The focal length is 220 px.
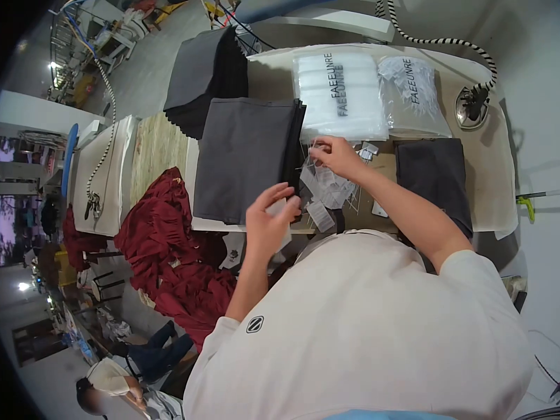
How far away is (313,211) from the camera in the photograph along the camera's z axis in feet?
2.287

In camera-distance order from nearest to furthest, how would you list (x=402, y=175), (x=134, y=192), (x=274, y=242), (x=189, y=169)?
(x=274, y=242) → (x=402, y=175) → (x=189, y=169) → (x=134, y=192)

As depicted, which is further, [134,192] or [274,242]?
[134,192]

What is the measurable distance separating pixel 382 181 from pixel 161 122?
121.8 cm

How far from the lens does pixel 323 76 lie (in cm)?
69.3

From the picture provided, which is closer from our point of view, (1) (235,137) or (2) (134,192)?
(1) (235,137)

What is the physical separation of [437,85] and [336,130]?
489mm

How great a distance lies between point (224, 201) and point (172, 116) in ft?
1.477

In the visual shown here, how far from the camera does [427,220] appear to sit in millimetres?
341

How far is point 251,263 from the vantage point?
1.254 feet

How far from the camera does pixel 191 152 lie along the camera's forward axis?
88.7cm

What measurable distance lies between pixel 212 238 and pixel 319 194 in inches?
23.62

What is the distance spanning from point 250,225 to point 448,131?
0.683 meters

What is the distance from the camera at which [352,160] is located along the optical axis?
0.421m

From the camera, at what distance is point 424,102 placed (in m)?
0.568

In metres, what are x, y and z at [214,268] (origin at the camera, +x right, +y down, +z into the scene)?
(-0.321, 0.278, 0.986)

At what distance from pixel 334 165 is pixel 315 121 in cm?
34.7

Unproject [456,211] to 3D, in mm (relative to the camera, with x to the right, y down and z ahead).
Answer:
(526, 0, 490)

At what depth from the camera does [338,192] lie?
681 millimetres

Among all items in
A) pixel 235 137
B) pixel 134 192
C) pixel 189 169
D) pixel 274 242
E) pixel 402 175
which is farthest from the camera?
pixel 134 192

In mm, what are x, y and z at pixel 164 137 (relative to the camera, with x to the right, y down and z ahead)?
(-658, -398, 1040)

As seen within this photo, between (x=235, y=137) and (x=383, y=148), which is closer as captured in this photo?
(x=235, y=137)

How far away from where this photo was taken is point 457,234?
11.83 inches
